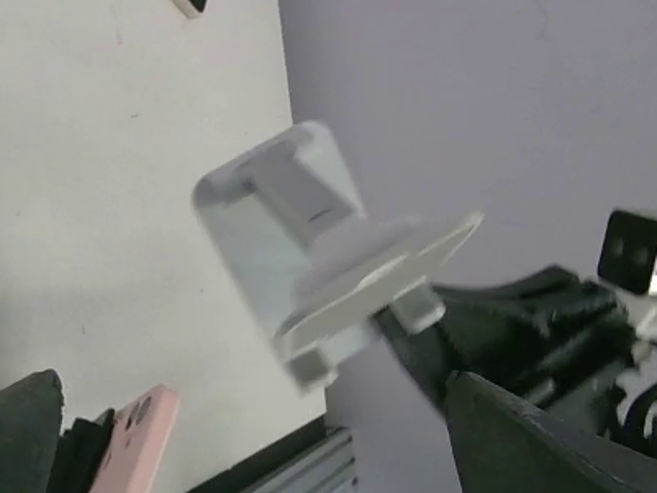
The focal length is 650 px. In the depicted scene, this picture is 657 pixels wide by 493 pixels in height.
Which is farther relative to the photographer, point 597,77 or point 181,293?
point 597,77

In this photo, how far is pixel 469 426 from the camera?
0.134m

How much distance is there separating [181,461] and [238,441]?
3.57 inches

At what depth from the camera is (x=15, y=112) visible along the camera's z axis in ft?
1.500

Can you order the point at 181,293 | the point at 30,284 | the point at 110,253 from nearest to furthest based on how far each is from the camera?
the point at 30,284, the point at 110,253, the point at 181,293

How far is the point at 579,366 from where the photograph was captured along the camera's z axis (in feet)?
1.052

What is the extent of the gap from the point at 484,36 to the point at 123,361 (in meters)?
0.534

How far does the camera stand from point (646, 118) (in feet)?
2.292

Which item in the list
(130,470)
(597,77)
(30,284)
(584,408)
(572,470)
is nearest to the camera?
(572,470)

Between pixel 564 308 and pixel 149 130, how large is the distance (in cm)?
40.4

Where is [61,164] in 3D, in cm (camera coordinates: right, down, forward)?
(-20.8, -6.4, 48.8)

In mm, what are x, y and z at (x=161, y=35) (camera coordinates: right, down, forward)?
(-159, -199, 615)

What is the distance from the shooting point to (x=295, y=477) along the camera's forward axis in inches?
28.87

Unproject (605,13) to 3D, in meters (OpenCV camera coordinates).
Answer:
(0.280, -0.235, 0.712)

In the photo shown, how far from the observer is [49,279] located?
46.4 centimetres

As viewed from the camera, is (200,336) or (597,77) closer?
(200,336)

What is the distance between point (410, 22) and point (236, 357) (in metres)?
0.447

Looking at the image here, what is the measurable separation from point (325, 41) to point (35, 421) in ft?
2.574

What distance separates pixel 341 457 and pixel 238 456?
235mm

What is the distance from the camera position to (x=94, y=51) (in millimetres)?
534

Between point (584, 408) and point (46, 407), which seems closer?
point (46, 407)

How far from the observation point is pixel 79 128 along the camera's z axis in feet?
1.673

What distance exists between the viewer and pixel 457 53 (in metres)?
0.778
